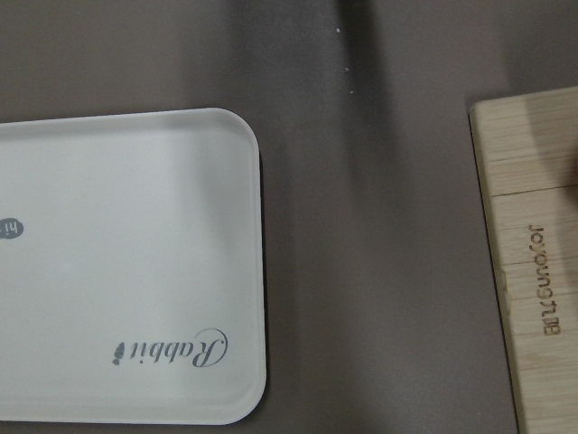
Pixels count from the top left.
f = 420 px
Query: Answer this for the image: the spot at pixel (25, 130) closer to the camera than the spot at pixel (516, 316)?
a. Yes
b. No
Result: b.
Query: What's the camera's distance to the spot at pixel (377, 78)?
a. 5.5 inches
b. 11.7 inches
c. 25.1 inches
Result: b.
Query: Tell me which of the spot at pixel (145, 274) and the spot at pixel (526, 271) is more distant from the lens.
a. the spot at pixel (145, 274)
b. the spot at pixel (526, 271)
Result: a.
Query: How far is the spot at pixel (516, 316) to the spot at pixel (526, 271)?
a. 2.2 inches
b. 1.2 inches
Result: b.
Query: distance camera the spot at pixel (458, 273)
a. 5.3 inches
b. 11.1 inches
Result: b.
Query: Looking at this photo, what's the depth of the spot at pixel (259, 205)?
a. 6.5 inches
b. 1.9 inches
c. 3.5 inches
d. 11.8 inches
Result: d.
